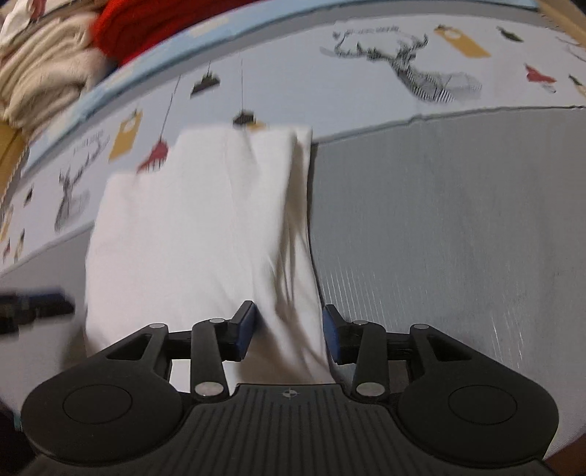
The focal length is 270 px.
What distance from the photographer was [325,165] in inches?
10.28

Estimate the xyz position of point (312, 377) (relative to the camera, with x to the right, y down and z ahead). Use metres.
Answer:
(0.013, 0.079, 0.152)

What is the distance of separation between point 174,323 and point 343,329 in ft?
0.39

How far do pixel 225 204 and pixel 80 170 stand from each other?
0.47 metres

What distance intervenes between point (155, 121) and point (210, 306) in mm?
388

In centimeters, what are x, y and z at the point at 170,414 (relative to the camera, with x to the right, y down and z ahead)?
(-2.6, 3.6, 4.6)

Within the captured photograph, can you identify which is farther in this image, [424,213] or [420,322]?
[424,213]

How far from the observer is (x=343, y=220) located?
9.17 inches

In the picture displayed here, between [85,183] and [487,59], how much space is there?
72.6 centimetres

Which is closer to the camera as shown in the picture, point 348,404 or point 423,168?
point 348,404

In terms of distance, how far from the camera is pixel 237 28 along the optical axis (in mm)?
469

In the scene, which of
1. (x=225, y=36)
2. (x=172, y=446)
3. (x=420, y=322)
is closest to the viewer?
(x=172, y=446)

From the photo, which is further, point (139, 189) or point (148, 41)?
point (148, 41)

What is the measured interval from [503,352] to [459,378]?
164 mm

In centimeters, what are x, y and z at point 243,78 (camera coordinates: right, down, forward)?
(-7.5, -26.5, 37.3)

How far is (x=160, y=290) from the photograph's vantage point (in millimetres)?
179

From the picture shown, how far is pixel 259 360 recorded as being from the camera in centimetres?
15.3

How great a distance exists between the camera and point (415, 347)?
0.08m

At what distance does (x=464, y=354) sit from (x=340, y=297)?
14.2 centimetres

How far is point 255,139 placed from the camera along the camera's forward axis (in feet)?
0.69

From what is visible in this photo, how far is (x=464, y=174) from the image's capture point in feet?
0.72

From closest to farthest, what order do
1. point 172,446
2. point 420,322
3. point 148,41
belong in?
point 172,446 < point 420,322 < point 148,41

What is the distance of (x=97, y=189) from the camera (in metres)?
0.37
